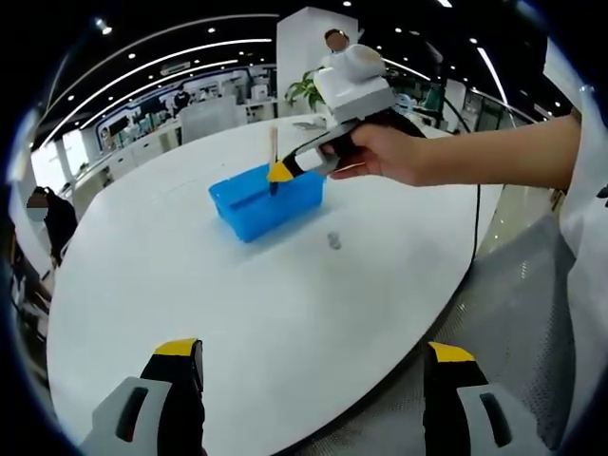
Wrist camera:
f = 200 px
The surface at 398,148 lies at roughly 6.4 inches from the camera.
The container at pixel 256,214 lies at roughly 10.2 inches from the camera.
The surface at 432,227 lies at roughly 12.3 inches from the camera.
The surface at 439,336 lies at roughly 7.1 inches from the camera.
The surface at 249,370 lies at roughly 6.3 inches from the camera.
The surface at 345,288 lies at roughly 9.0 inches from the camera.
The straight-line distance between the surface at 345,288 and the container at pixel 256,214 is 5.9 inches.
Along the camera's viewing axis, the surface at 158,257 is 10.1 inches out.
